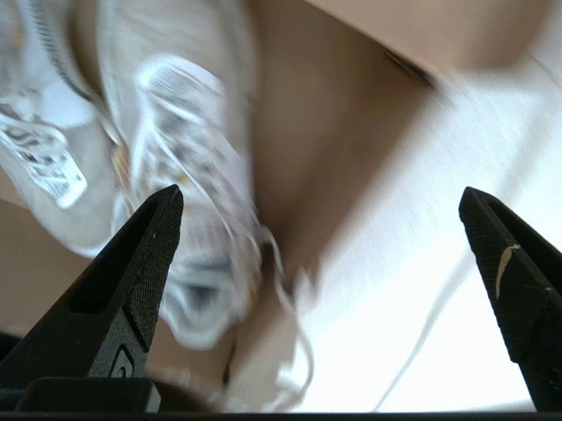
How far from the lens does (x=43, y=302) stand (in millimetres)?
339

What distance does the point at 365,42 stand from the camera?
0.898 ft

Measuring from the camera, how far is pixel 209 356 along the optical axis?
343 mm

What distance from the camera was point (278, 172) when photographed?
0.333 metres

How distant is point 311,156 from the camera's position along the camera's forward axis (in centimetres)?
32.2
